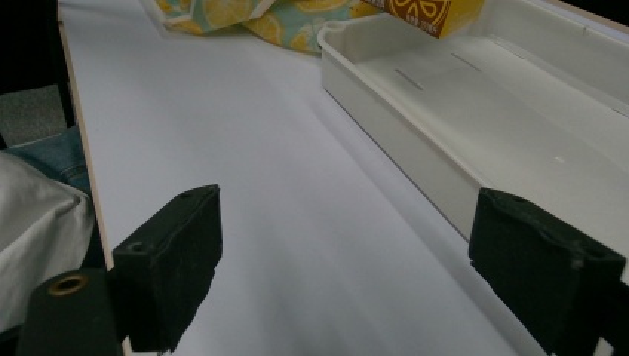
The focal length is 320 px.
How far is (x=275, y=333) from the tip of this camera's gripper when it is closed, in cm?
6.5

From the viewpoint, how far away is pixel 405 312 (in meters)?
0.139

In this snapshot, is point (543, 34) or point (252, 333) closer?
point (252, 333)

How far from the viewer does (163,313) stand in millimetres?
68

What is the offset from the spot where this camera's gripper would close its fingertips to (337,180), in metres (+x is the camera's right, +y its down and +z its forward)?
(0.005, -0.005, 0.074)

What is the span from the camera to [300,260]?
15.3cm

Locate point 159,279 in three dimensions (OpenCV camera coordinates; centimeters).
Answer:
(-3.2, 2.1, 6.6)

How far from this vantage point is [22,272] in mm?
220

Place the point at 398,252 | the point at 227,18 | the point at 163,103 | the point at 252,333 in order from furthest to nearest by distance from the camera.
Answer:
the point at 227,18
the point at 163,103
the point at 398,252
the point at 252,333

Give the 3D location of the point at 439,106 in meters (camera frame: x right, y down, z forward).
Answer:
(0.092, -0.053, 0.236)

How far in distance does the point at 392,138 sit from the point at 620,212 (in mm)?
131

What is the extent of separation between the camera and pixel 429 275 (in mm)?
150

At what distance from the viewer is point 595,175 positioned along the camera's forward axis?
195 millimetres

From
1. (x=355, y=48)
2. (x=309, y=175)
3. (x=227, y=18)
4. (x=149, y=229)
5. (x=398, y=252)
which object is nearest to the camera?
(x=149, y=229)

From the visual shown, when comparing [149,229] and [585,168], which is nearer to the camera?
[149,229]

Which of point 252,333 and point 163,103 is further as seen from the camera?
point 163,103

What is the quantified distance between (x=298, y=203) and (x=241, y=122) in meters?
0.079

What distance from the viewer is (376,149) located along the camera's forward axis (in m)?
0.205

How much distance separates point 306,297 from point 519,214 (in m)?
0.100

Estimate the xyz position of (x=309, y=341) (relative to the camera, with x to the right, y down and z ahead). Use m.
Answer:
(-0.002, 0.066, 0.130)

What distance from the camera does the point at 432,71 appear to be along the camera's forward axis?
26.7 centimetres

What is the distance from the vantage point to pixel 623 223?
173 millimetres

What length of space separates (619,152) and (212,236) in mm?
259

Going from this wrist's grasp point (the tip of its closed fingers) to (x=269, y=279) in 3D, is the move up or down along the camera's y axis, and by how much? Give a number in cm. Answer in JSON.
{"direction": "down", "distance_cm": 4.0}

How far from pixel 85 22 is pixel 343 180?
309mm

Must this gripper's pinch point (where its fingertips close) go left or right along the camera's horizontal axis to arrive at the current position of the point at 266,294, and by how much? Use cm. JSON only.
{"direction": "left", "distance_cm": 3.0}

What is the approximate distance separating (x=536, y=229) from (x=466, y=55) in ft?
0.891
